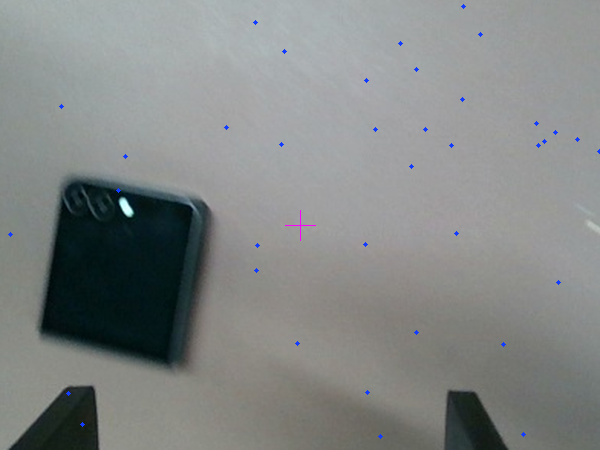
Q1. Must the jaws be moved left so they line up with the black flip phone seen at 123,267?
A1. yes

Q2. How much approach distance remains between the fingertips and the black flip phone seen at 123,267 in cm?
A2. 12.9 cm forward.

